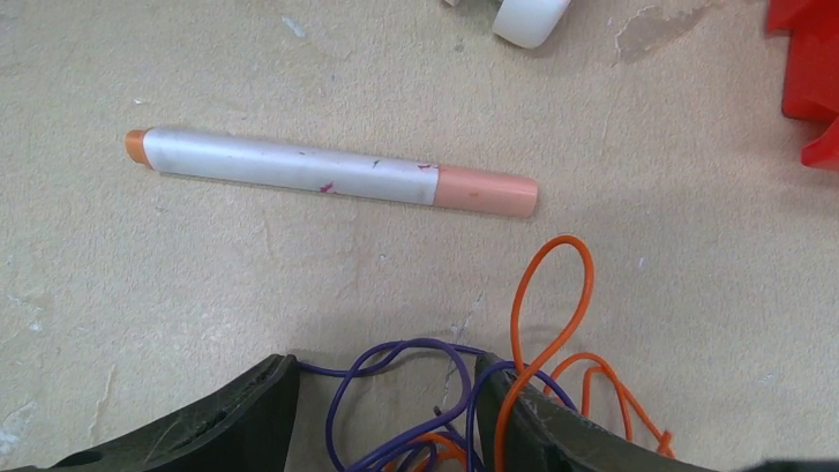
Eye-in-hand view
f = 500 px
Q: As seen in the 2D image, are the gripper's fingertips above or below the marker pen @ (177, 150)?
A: Below
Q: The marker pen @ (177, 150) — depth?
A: Around 144 millimetres
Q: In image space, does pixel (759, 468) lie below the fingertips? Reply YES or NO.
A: YES
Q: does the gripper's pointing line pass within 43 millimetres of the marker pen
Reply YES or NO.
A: NO
